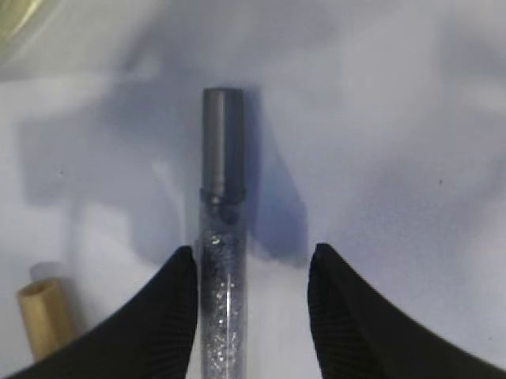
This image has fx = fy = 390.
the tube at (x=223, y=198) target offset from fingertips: Left by 8 millimeters, then up by 21 millimeters, then back by 1 millimeter.
